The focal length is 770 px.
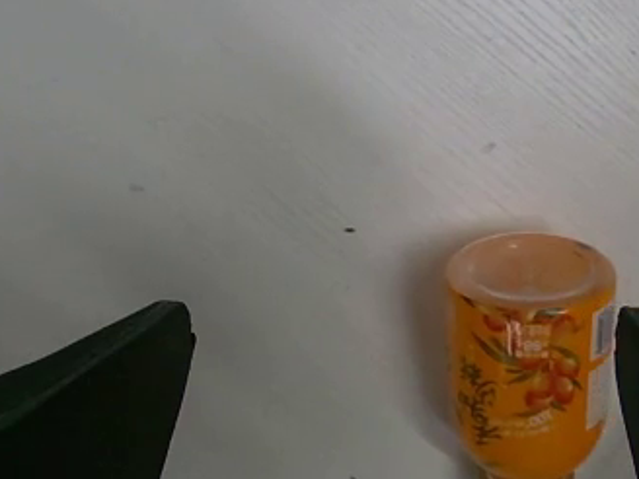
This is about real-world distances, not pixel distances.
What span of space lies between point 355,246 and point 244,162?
5.6cm

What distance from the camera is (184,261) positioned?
12.54 inches

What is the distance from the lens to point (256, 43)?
30.3 centimetres

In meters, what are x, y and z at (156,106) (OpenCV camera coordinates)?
(-0.062, -0.052, 0.307)

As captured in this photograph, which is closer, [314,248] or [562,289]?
[562,289]

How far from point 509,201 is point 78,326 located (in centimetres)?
18.3

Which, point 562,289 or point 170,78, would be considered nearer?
point 562,289

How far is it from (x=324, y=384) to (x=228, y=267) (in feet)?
0.211

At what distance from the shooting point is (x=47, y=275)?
31.9 cm

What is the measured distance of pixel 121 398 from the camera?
12.5cm

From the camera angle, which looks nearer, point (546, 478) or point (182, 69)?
point (546, 478)

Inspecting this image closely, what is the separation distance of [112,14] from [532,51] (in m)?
0.165

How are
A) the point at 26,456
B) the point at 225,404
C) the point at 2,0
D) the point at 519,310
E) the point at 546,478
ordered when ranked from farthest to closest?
the point at 225,404 → the point at 2,0 → the point at 546,478 → the point at 519,310 → the point at 26,456

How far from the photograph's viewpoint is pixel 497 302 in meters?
0.251

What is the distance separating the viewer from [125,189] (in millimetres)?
313

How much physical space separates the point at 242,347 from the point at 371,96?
11.6 centimetres

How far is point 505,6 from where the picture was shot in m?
0.302

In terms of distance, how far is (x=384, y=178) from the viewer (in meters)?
0.314

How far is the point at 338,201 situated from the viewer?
0.315m

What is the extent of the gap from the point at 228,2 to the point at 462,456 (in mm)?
215

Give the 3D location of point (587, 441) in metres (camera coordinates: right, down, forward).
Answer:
(0.098, 0.074, 0.270)

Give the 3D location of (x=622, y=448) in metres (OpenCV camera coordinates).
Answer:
(0.140, 0.097, 0.338)

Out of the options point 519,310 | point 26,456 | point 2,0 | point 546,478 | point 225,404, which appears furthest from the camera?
point 225,404
